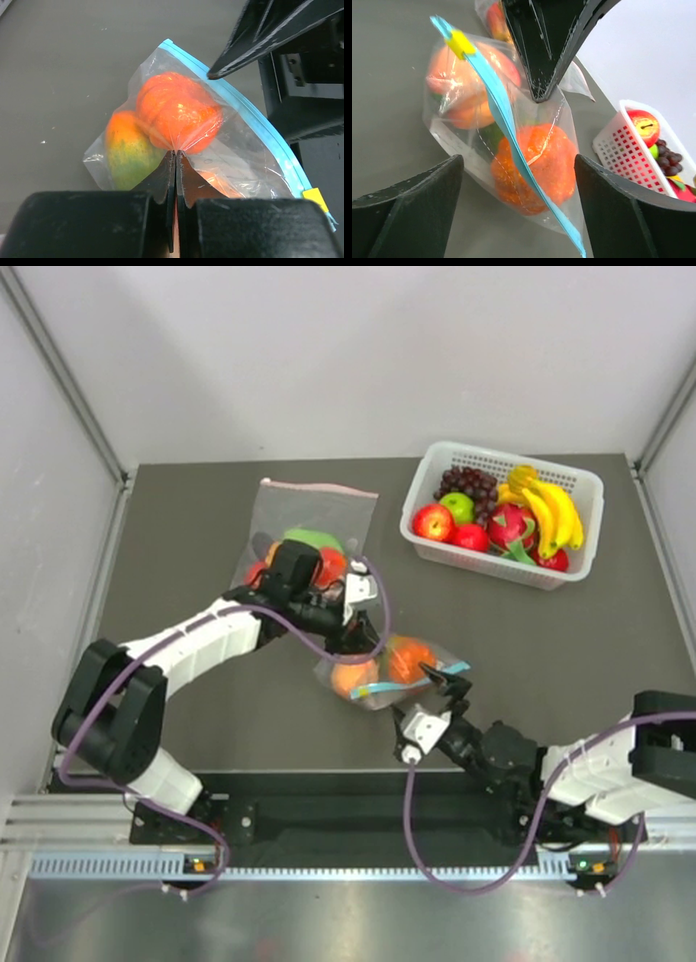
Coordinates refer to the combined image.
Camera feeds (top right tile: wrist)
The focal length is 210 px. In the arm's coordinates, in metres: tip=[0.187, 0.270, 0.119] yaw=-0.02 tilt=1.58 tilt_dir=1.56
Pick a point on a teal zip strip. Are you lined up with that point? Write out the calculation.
Teal zip strip: pixel (505, 121)
Where the gripper would land, going straight down: (455, 206)
Error right in the picture ≈ -0.027 m, after correcting for the viewing angle (in raw pixels, the point is right of the landing spot)
Error up in the picture ≈ 0.002 m
Picture right, in the arm's axes = (cos(yaw), sin(yaw)) = (cos(-0.02), sin(-0.02)) = (1.000, -0.020)
Picture up, in the arm's axes = (-sin(yaw), cos(yaw)) = (0.020, 1.000)
Move = error right · picture right + error up · picture up = -0.027 · (1.000, -0.020) + 0.002 · (0.020, 1.000) = (-0.027, 0.003) m
Target = tip + move = (0.187, 0.270) + (-0.027, 0.003) = (0.160, 0.273) m
Distance to move = √((-0.027)² + 0.003²) = 0.027 m
Lined up (within 0.02 m)? 0.027 ≥ 0.02, so no
